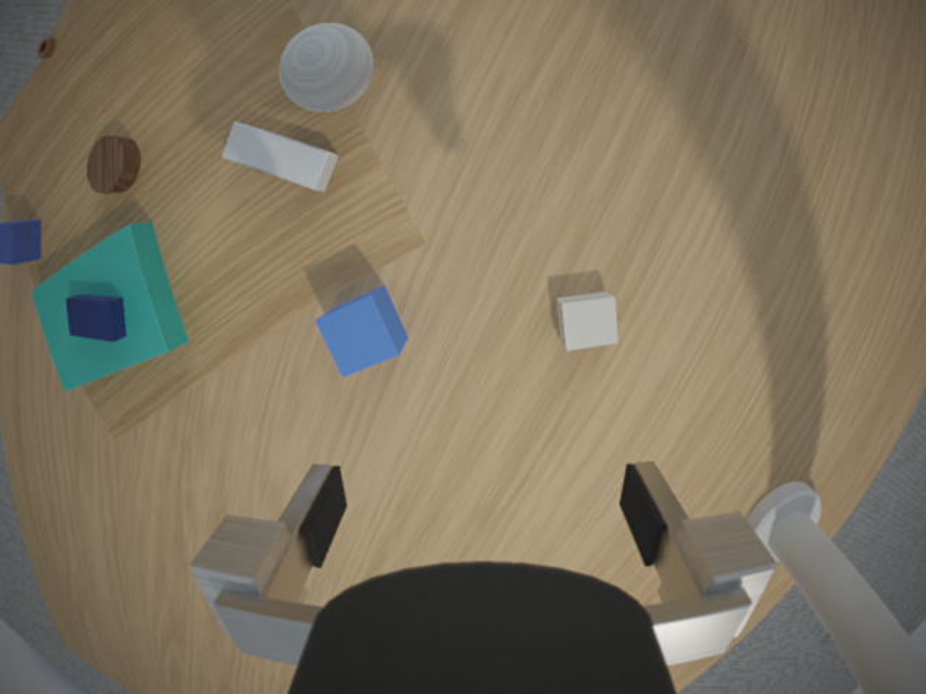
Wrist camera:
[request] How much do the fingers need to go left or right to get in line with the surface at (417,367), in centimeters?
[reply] Close to 4.4 cm to the left.
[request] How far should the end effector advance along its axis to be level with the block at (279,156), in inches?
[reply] 5.7 in in the pointing direction.
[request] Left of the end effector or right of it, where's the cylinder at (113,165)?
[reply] Confirmed: left.
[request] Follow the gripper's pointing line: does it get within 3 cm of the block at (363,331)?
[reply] no
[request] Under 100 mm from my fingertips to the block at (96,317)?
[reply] no
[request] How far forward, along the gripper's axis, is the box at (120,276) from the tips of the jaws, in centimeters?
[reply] 13.3 cm in the pointing direction.
